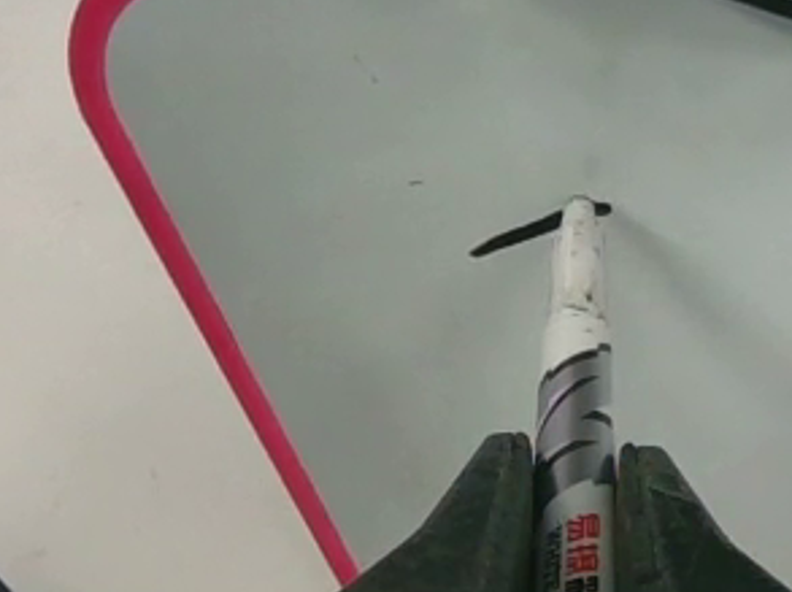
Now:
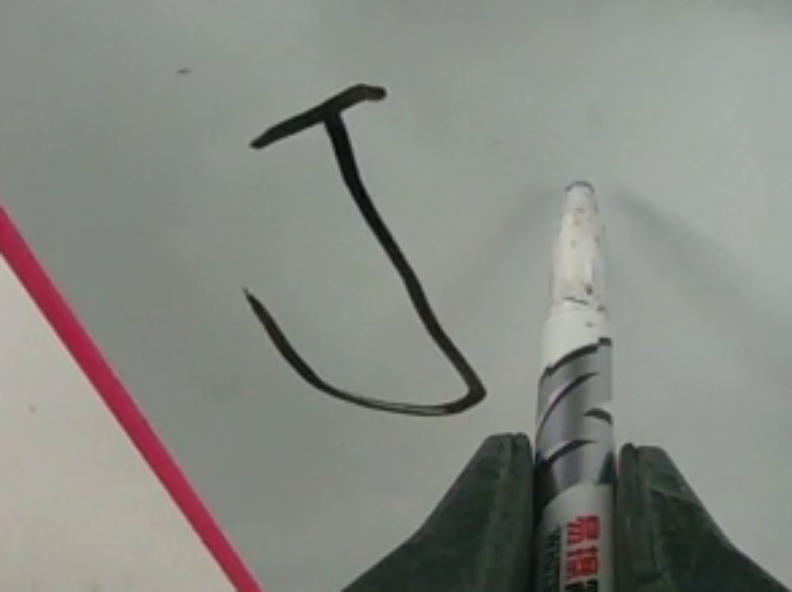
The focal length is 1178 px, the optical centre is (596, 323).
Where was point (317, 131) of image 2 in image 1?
[536, 241]
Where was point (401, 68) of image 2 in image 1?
[633, 185]
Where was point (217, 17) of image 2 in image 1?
[457, 133]
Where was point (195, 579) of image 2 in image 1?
out of view
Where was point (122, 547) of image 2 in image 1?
out of view
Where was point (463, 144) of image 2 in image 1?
[683, 257]
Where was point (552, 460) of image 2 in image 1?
on the gripper
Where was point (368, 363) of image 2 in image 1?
hidden
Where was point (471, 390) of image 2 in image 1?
hidden
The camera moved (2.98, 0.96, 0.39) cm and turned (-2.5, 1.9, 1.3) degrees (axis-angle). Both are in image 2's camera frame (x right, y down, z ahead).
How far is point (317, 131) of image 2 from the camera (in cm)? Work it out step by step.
In image 1: (536, 241)
Lens distortion: small
Without the rotation = (536, 241) rotated by (2.5, -1.9, -1.3) degrees = (494, 191)
Shift in x = 494 - 317 = 177 px
Pixels from centre = 494 - 596 = -102 px
Depth = (focal length × move right - pixels from centre × move ahead) / shift = (1178 × 2.98 - (-102) × 0.39) / 177 = (3510.44 - (-39.78)) / 177 = 3550.22 / 177 = 20.1 cm
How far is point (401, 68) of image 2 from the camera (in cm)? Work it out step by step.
In image 1: (633, 185)
Lens distortion: small
Without the rotation = (633, 185) rotated by (2.5, -1.9, -1.3) degrees = (590, 132)
Shift in x = 590 - 401 = 189 px
Pixels from centre = 590 - 596 = -6 px
Depth = (focal length × move right - pixels from centre × move ahead) / shift = (1178 × 2.98 - (-6) × 0.39) / 189 = (3510.44 - (-2.34)) / 189 = 3512.78 / 189 = 18.6 cm
